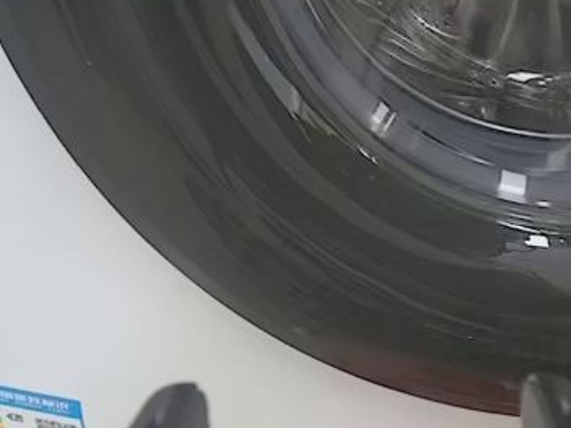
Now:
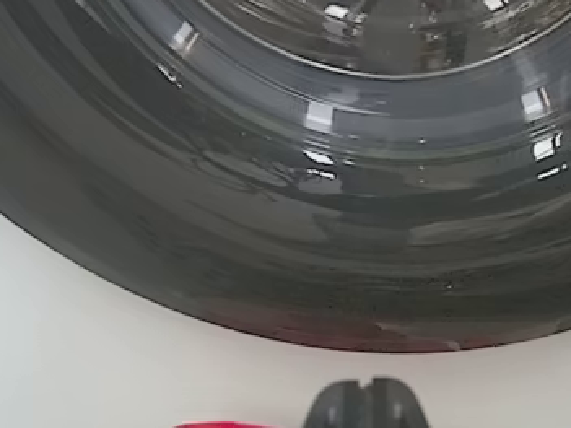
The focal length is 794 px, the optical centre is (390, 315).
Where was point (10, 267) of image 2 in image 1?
[161, 304]
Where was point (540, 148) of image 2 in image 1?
out of view
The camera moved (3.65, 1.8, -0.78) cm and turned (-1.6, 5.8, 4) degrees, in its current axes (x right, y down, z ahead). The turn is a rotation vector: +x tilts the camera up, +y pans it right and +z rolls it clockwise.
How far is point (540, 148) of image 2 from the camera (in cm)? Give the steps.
In image 1: out of view, so can't triangulate
Estimated depth ≈ 40.8 cm
